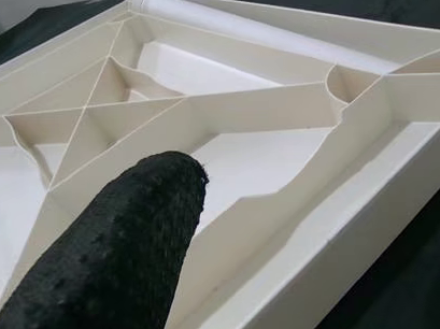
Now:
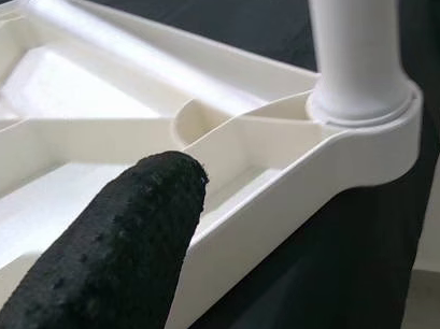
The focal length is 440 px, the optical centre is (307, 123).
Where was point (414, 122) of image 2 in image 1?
out of view
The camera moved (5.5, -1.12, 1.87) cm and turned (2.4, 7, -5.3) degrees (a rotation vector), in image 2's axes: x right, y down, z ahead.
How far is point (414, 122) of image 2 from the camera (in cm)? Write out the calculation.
Match in image 1: out of view, so can't triangulate
Depth by eye ≈ 23.2 cm
